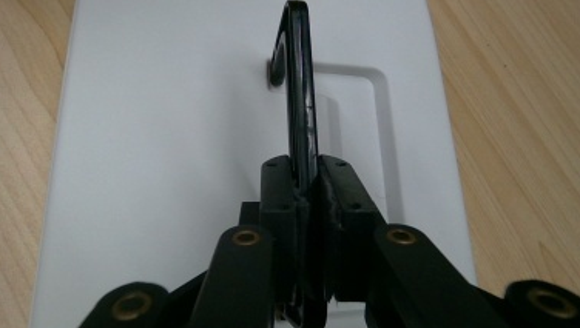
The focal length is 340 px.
(1) Work out whether point (509, 83) or point (340, 30) is the more distant one.
Solution: Point (509, 83).
(2) Of point (23, 162) and point (417, 54), which sits deeper in the scene?
Solution: Point (417, 54).
(3) How much greater is the camera distance to point (449, 97) than to point (39, 274)?
Solution: About 3.7 in.
(4) Range to point (16, 93)?
Solution: About 5.7 in.
(5) What's the 3D distance point (16, 93) to point (23, 162)?
Solution: About 1.3 in.
(6) How far is point (449, 97) away from point (509, 83)?
Solution: About 1.9 in.
